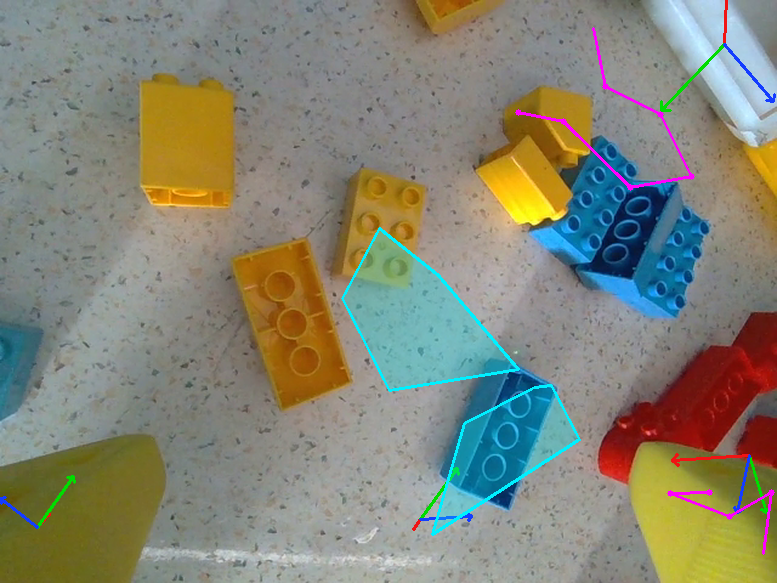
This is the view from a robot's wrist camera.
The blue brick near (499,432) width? Something like 3.7 centimetres.
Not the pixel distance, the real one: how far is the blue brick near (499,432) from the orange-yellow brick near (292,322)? 11.6 centimetres
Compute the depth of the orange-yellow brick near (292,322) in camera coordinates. I'd say 19.4 centimetres.
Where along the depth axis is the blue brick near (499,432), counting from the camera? It's about 23.1 centimetres away.
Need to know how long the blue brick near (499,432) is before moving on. I'd put the blue brick near (499,432) at 6.4 centimetres.
